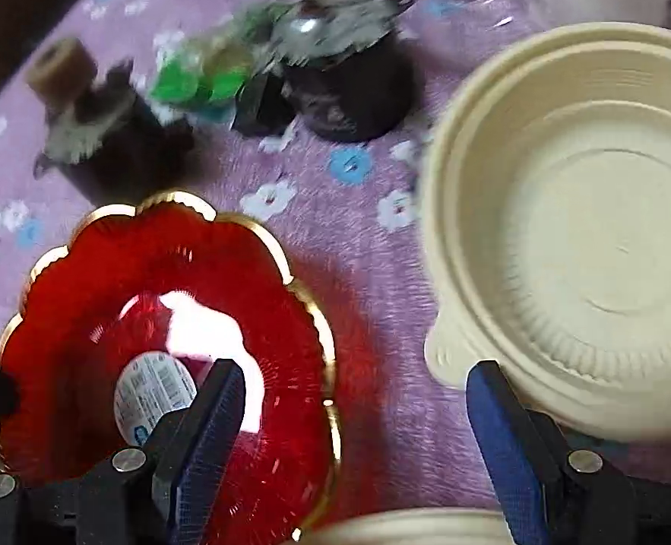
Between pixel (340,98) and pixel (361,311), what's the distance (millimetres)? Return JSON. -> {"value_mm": 92}
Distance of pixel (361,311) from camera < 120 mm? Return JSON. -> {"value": false}
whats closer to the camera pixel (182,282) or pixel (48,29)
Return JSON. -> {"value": "pixel (182,282)"}
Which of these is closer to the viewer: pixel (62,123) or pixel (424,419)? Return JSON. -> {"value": "pixel (424,419)"}
